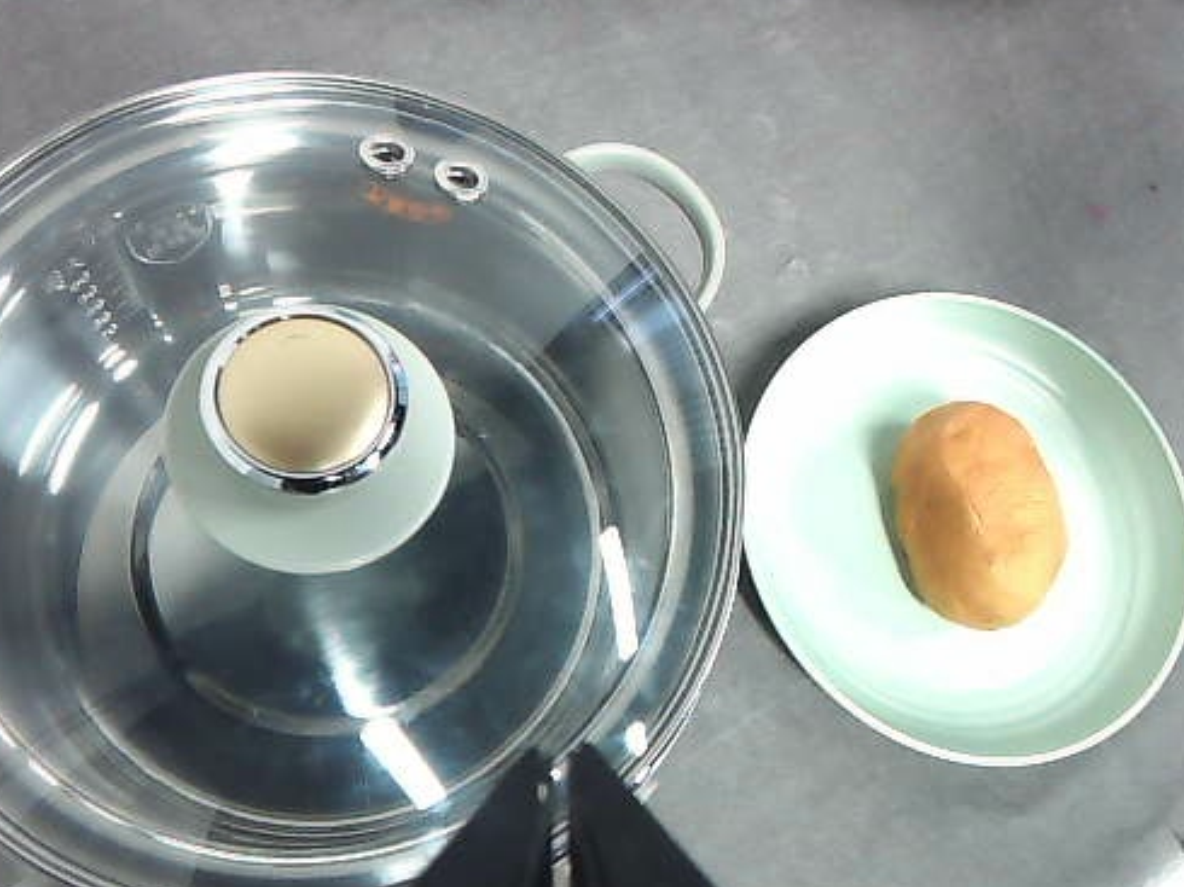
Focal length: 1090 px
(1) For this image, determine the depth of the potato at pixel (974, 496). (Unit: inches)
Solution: 17.3 in
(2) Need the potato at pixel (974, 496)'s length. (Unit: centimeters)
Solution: 9.2 cm
